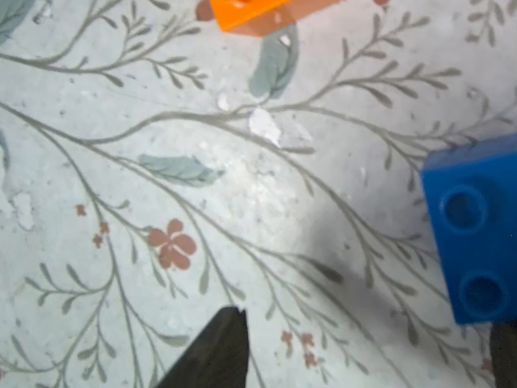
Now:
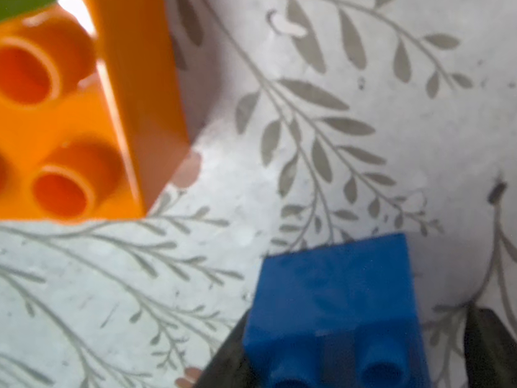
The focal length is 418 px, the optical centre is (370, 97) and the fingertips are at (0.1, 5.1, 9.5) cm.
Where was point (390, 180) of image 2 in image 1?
out of view
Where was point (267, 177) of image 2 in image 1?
out of view
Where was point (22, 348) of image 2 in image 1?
[311, 240]
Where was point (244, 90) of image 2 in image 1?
out of view
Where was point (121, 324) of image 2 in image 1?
[379, 175]
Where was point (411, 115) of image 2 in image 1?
out of view
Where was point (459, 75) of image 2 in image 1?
out of view
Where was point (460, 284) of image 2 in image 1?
out of view
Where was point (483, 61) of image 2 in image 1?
out of view
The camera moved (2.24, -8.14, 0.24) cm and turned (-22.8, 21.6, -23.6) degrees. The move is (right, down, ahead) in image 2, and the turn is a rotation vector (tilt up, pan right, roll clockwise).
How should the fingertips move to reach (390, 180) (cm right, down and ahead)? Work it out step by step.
Same point in image 1: out of view, so can't triangulate
Depth by eye ≈ 8.5 cm
Right of the camera = (x - centre x) × depth / focal length = (390 - 370) × 8.5 / 418 = 0.4 cm
Down from the camera = (y - centre y) × depth / focal length = (180 - 97) × 8.5 / 418 = 1.7 cm
Offset = (right, down, depth) - fingertips = (0.4, 1.7, 8.5) - (0.1, 5.1, 9.5) = (0.3, -3.4, -1.0) cm
Would closing now pinch that exact spot? no
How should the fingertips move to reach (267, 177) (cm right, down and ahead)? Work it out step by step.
Same point in image 1: out of view, so can't triangulate
Depth by eye ≈ 8.3 cm
Right of the camera = (x - centre x) × depth / focal length = (267 - 370) × 8.3 / 418 = -2.0 cm
Down from the camera = (y - centre y) × depth / focal length = (177 - 97) × 8.3 / 418 = 1.6 cm
Offset = (right, down, depth) - fingertips = (-2.0, 1.6, 8.3) - (0.1, 5.1, 9.5) = (-2.1, -3.5, -1.2) cm
Would closing now pinch that exact spot? no
